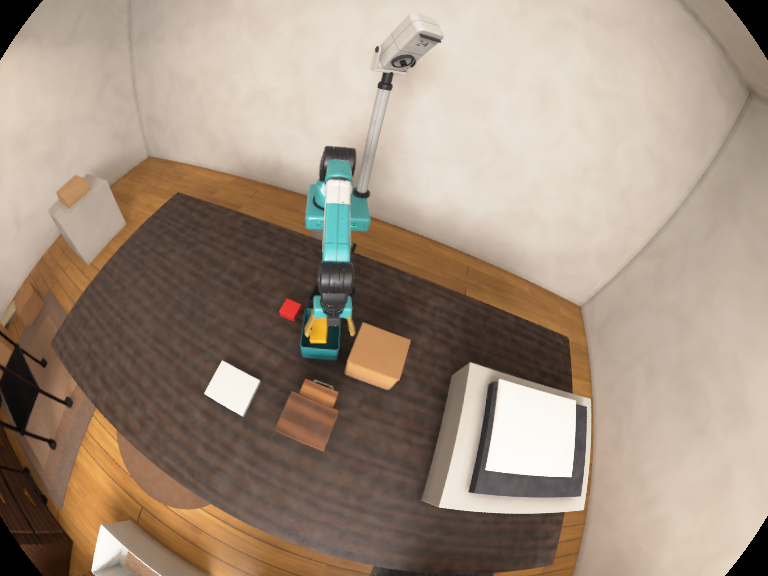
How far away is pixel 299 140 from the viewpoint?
80.07 inches

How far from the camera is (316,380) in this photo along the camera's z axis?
74.4 centimetres

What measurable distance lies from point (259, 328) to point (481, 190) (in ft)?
6.135

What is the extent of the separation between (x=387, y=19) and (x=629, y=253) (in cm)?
278.3

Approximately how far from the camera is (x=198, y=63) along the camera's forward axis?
1483 mm

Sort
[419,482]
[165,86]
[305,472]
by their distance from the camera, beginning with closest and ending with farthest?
[305,472]
[419,482]
[165,86]

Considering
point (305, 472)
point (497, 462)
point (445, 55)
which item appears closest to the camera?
point (497, 462)

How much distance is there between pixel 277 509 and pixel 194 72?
130.83 inches

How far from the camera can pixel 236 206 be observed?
7.254ft

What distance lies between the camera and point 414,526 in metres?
0.581

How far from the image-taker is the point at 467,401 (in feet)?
2.355

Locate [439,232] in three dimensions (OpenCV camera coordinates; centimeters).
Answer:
(50.9, -50.9, 239.6)

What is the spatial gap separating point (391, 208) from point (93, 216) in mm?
2883

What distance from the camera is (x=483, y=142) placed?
1654mm

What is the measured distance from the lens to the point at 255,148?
2.183 metres

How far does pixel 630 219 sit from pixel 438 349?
2161 millimetres

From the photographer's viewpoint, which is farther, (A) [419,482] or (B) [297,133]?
(B) [297,133]

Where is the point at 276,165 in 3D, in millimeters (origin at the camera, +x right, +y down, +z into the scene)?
(-1047, -1193, 2292)

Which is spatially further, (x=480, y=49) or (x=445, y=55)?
(x=445, y=55)

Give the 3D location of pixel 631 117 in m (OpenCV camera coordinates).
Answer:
(1.727, -1.190, 1.023)

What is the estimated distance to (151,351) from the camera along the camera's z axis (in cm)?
69.1

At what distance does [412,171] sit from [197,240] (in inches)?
64.56

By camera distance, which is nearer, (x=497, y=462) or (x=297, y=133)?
(x=497, y=462)
